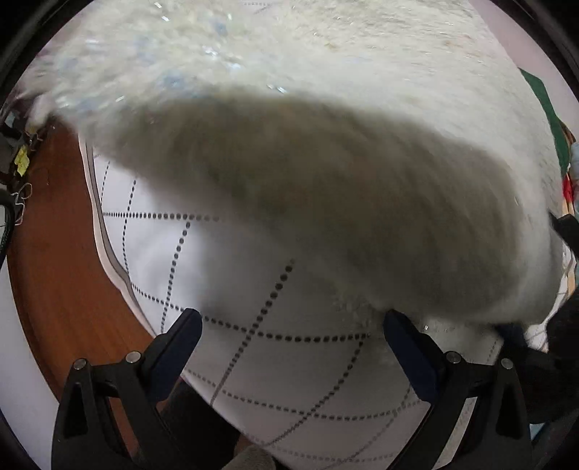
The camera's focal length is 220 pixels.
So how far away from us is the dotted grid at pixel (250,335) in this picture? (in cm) 10.3
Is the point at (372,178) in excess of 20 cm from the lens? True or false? false
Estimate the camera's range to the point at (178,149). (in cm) 10.4
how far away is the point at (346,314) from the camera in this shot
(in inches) 4.0
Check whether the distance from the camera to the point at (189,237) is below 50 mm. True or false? false
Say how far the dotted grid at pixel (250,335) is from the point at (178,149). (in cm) 10.8
